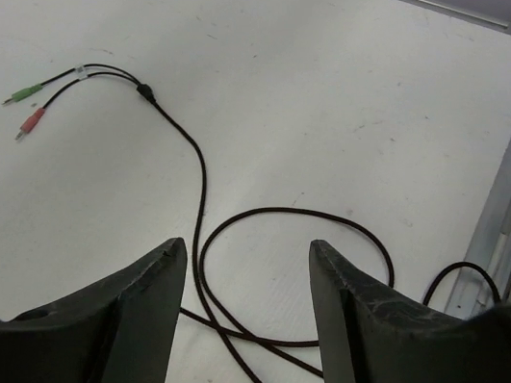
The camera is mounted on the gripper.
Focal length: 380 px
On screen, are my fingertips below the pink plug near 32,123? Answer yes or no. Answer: Yes.
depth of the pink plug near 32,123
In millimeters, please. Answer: That's 417 millimeters.
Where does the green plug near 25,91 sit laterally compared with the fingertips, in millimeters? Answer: Something like 272 millimeters to the left.
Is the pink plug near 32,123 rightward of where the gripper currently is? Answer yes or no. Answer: no
